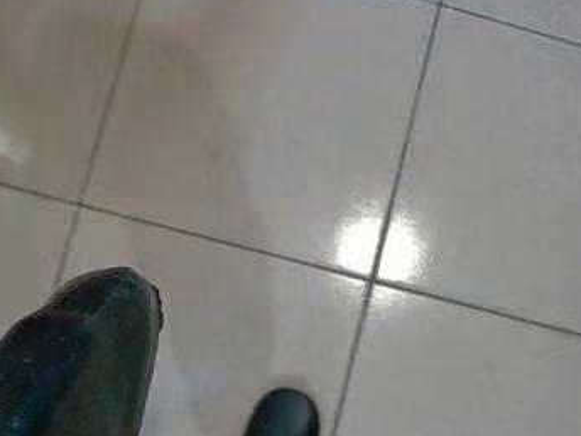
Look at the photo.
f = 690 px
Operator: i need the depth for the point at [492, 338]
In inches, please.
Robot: ~25.6 inches
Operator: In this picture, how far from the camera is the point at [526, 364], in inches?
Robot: ~25.5 inches
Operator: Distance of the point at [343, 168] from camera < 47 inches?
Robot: yep
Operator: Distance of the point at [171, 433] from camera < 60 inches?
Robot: yep
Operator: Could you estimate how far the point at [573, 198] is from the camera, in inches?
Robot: ~26.6 inches
